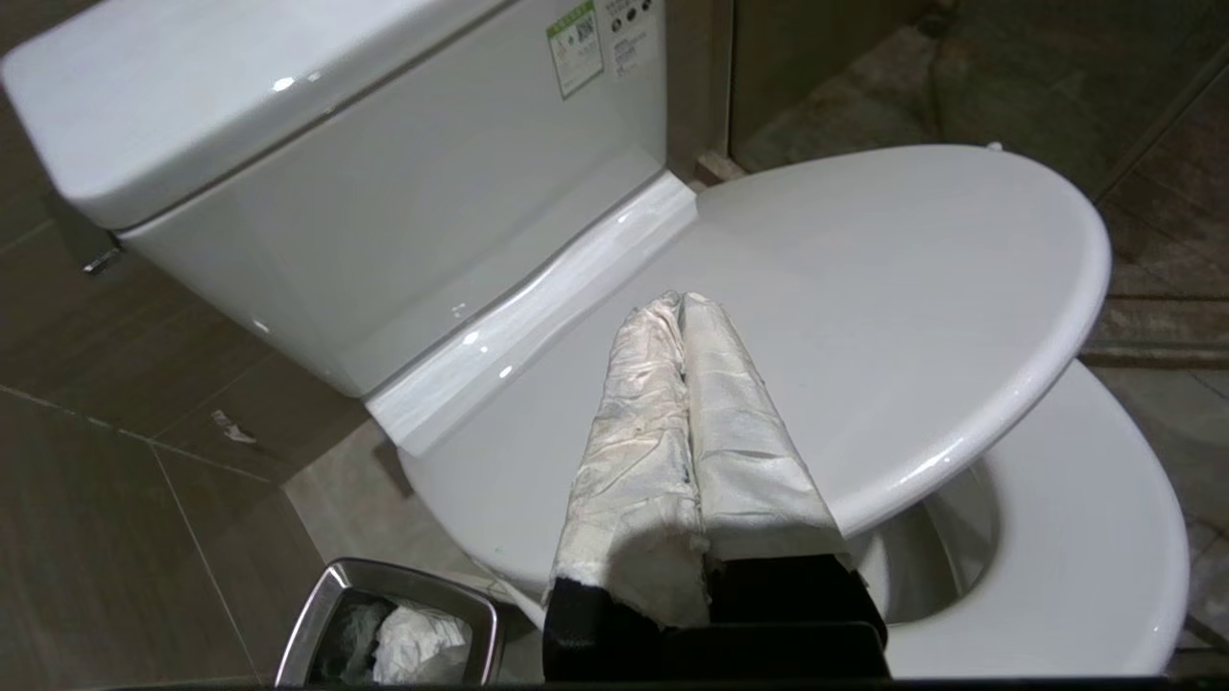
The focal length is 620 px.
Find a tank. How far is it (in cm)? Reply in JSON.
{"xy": [343, 159], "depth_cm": 40.1}
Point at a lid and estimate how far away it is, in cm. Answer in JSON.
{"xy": [159, 87], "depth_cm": 35.4}
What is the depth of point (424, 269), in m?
0.530
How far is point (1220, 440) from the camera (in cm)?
86.6
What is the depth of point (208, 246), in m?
0.381
